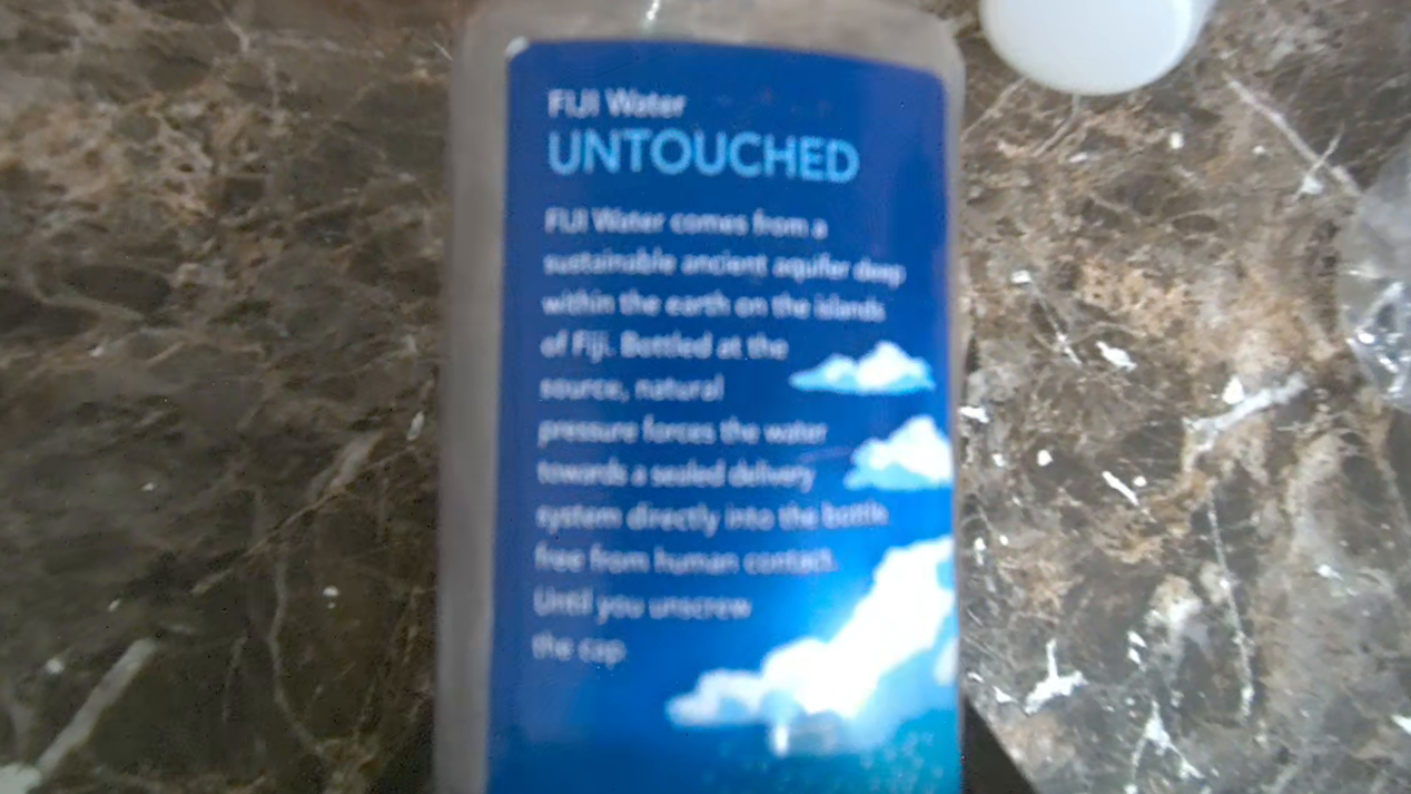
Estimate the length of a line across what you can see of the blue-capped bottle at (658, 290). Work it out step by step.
Actual size ≈ 4.6 cm
Opposite edges: (448, 290), (951, 292)
Apparent size = sqrt((951 - 448)^2 + (292 - 290)^2) = 503 px
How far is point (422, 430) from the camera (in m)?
0.12
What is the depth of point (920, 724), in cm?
6.3
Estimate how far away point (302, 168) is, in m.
0.12
